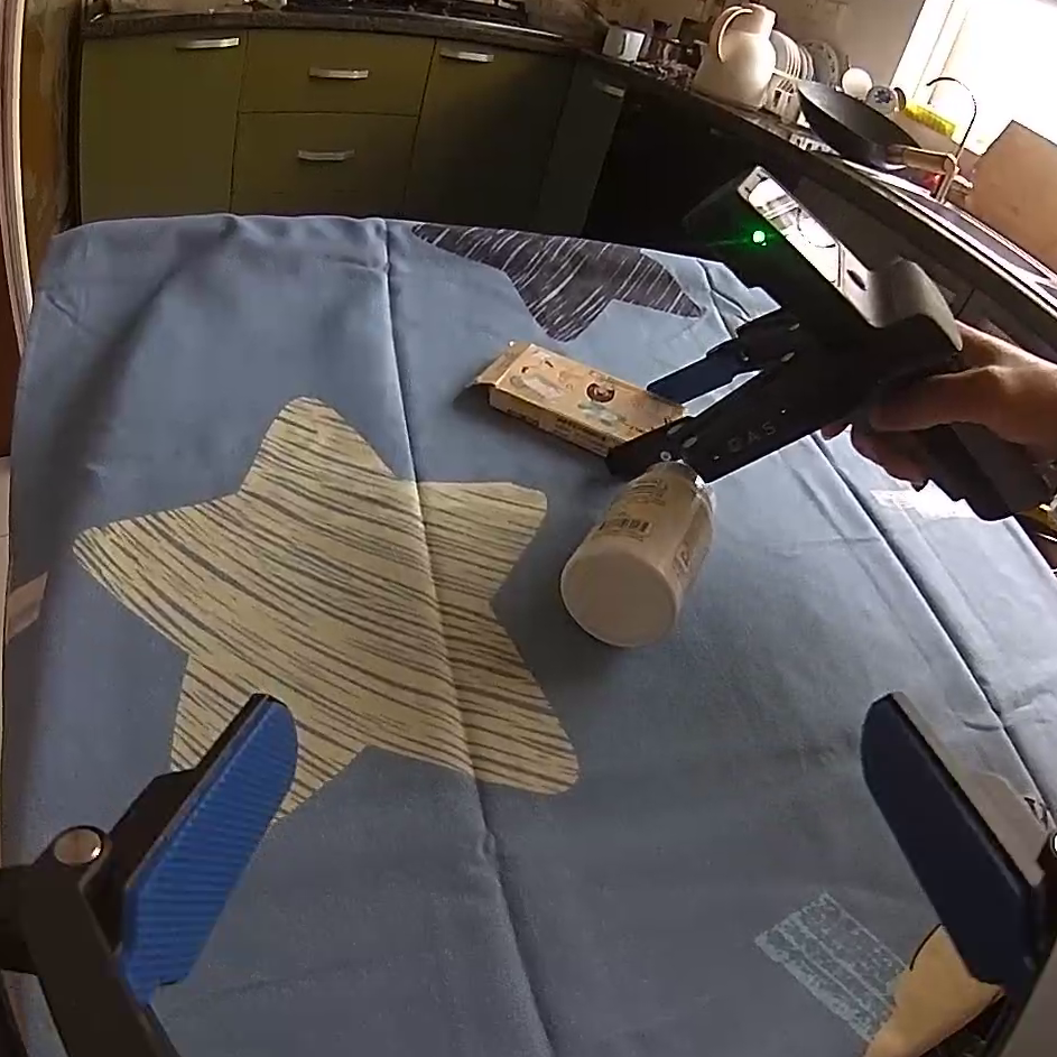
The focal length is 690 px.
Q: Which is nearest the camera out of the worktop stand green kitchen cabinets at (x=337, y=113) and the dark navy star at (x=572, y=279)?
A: the dark navy star
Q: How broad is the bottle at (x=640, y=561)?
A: ~4.1 centimetres
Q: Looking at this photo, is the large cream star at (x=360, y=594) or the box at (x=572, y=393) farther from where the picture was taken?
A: the box
